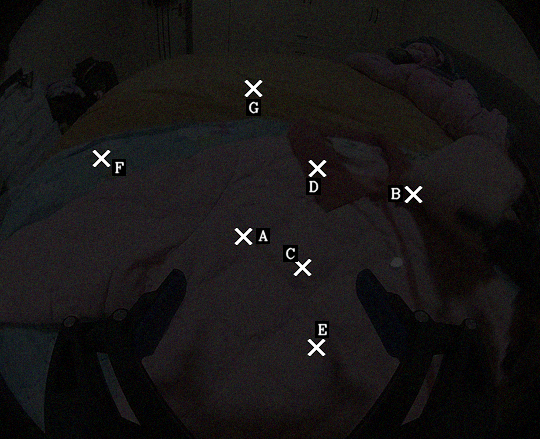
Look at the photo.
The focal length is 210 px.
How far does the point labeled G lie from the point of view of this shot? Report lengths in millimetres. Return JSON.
{"answer_mm": 545}

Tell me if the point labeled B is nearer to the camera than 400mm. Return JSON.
{"answer": true}

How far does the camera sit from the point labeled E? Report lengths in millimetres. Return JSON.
{"answer_mm": 147}

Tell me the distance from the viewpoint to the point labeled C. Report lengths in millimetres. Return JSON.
{"answer_mm": 197}

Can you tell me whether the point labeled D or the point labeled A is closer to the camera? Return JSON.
{"answer": "point labeled A"}

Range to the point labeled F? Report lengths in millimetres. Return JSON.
{"answer_mm": 297}

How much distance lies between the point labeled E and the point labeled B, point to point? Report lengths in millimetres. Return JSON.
{"answer_mm": 247}

